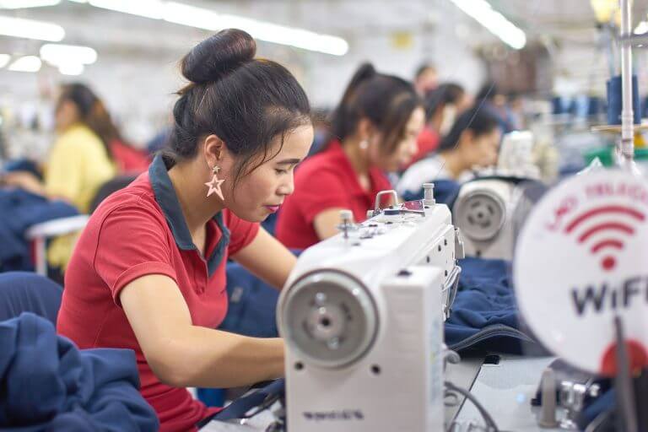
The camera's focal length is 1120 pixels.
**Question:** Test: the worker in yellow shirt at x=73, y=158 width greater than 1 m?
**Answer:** no

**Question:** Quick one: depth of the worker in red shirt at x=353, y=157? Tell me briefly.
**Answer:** 2.98 m.

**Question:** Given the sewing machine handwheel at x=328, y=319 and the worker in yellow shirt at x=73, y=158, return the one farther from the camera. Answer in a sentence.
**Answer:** The worker in yellow shirt is more distant.

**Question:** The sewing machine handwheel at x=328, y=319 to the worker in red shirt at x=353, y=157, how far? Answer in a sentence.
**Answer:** I'd say 1.60 m.

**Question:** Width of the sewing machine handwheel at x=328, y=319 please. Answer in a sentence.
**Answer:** My estimate is 0.13 m.

